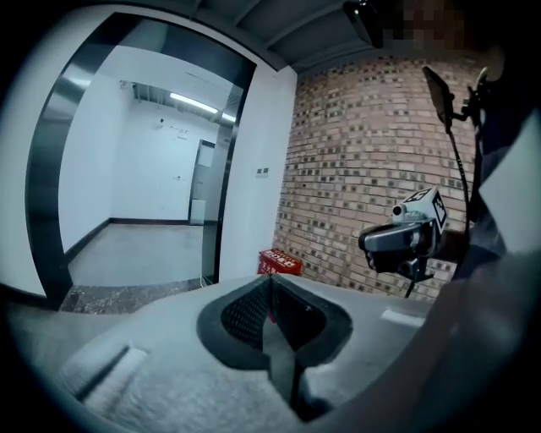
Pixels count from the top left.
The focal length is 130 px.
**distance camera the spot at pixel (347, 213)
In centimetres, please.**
83.5 cm.

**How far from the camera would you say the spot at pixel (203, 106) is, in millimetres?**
2330 mm.

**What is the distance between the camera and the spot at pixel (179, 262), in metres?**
1.596 m.

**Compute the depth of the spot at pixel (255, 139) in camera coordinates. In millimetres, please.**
1192 mm.

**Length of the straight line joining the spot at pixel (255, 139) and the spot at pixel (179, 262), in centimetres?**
196.5 cm.

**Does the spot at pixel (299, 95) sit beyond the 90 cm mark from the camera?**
Yep.

